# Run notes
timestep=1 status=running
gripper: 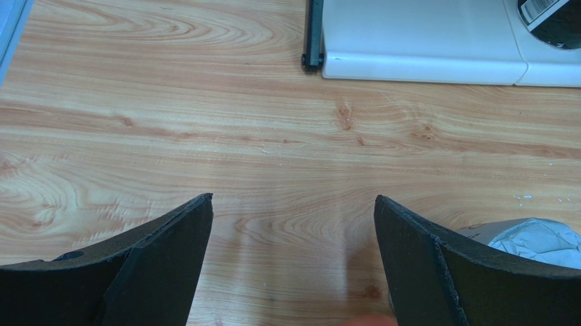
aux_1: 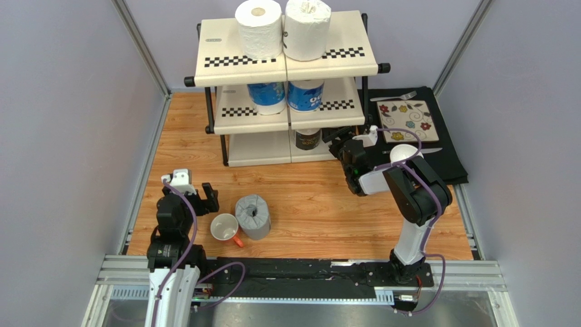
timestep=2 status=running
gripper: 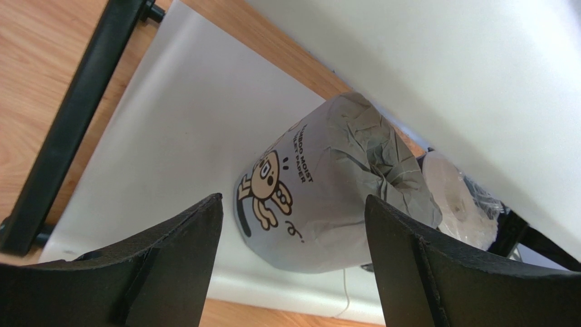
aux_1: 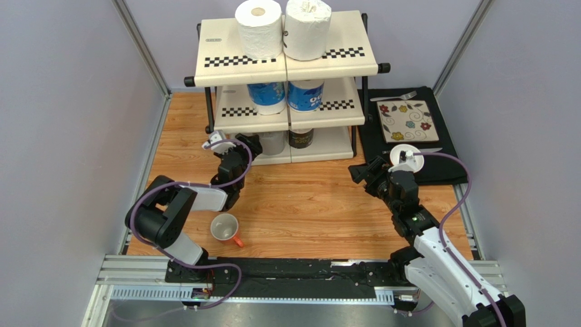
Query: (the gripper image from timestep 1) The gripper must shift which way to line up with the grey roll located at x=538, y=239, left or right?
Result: right
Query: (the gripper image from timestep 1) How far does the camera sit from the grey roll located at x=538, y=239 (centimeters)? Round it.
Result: 17 cm
